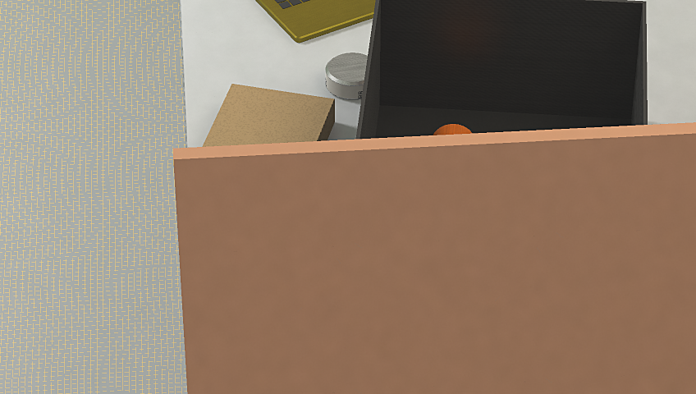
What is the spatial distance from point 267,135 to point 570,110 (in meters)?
0.47

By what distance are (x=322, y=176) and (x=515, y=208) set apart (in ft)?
0.76

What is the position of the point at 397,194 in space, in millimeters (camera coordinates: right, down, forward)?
(56, -2, 2694)

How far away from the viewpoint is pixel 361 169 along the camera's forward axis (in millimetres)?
2666

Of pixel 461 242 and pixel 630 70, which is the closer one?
pixel 461 242

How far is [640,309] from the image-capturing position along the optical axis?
9.313ft

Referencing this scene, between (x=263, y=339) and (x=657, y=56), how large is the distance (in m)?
1.20

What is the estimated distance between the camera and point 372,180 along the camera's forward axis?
2.68 metres

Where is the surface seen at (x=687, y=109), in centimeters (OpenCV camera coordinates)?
(52.6, -13.5, 367.1)

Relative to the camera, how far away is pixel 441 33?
3.58 meters

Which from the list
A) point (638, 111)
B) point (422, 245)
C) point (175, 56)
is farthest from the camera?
point (175, 56)

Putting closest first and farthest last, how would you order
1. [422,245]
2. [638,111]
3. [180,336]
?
[422,245]
[638,111]
[180,336]

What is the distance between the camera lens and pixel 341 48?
3795mm

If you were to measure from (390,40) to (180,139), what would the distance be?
107.9 cm

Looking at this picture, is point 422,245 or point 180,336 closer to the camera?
point 422,245

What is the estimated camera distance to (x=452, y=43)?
3.59 metres

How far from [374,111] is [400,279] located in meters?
0.81

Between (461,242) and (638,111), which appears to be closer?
(461,242)

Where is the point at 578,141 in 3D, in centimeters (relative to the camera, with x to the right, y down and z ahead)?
(25.9, -6.2, 266.6)

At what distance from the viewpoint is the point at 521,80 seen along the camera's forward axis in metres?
3.62

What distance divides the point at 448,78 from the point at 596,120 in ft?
0.78

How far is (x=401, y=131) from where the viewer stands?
3.62 meters

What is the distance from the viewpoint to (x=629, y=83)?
141.89 inches
